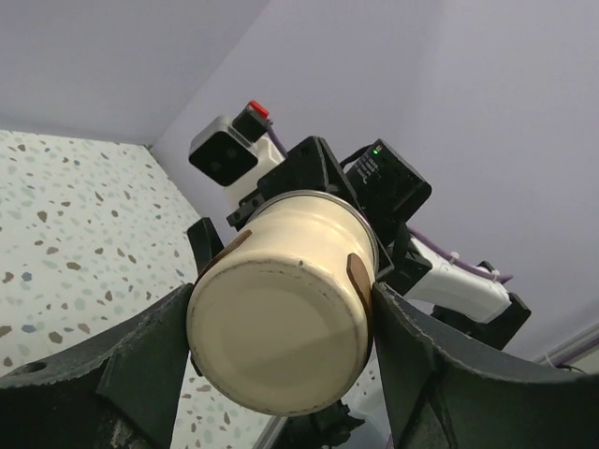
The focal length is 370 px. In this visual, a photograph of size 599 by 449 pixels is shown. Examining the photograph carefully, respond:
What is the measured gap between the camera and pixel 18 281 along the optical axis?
486 mm

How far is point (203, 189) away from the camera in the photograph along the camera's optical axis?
100.9 centimetres

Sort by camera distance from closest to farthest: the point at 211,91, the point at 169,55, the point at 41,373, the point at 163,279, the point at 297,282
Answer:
the point at 41,373 < the point at 297,282 < the point at 163,279 < the point at 169,55 < the point at 211,91

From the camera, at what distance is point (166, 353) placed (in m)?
0.112

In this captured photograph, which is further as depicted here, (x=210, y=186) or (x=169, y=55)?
(x=210, y=186)

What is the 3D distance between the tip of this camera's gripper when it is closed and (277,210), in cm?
3.7

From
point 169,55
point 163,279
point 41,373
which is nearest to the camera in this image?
point 41,373

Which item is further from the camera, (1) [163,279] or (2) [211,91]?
(2) [211,91]

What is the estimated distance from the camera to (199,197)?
101.4 cm

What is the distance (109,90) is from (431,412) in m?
0.881

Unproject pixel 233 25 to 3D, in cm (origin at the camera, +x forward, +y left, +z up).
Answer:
(86.8, 17.3, 48.4)

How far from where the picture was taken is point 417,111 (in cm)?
80.6

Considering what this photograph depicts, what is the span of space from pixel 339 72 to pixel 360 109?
4.06 inches

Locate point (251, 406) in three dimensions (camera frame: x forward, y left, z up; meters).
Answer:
(0.129, 0.019, -0.064)

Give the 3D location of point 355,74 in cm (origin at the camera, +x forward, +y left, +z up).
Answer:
(84.2, -11.5, 35.5)

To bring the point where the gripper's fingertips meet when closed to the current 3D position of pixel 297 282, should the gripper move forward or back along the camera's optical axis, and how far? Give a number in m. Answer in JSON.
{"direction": "back", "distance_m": 0.032}

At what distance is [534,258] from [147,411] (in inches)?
33.47

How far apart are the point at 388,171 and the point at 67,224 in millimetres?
567

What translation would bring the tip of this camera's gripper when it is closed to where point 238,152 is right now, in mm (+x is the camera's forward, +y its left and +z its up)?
(129, 43, 81)

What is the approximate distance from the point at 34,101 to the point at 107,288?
1.262 ft

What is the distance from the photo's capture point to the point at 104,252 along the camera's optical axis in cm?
63.3

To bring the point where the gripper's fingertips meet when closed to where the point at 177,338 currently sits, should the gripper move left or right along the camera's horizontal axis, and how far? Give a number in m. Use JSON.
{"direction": "left", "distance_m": 0.035}

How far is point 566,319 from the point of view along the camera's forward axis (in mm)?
760

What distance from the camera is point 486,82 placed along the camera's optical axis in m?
0.754

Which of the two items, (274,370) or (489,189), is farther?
(489,189)

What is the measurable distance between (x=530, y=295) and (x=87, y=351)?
34.71 inches

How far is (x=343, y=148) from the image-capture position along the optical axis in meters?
0.872
